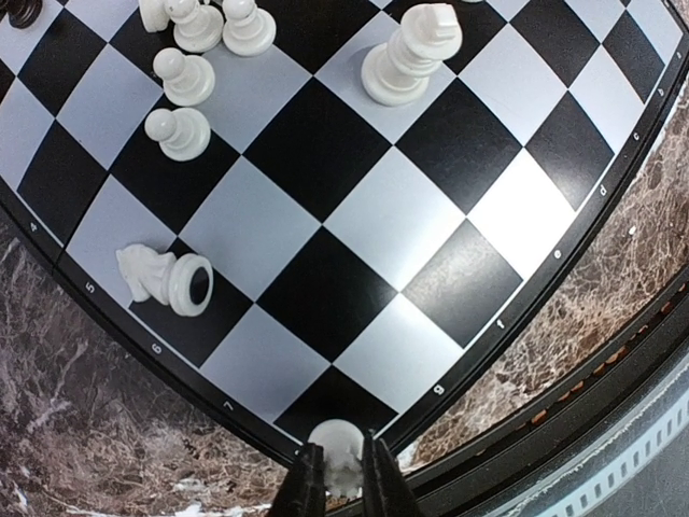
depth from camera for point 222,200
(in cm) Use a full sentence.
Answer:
The camera is separated from point 222,200 by 10.5 centimetres.
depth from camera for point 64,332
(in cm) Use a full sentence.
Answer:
The camera is separated from point 64,332 by 12.7 centimetres.
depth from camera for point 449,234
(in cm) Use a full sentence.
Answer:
The camera is separated from point 449,234 by 11.1 centimetres.
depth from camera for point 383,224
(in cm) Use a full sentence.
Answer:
The camera is separated from point 383,224 by 10.9 centimetres.
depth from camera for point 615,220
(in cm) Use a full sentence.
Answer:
The camera is separated from point 615,220 by 13.1 centimetres.
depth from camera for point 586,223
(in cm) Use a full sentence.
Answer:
The camera is separated from point 586,223 by 11.3 centimetres.
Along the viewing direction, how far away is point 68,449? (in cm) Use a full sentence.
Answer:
The distance from the camera to point 68,449 is 13.7 centimetres.
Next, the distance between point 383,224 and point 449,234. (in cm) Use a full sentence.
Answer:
Point 383,224 and point 449,234 sit about 2.1 centimetres from each other.
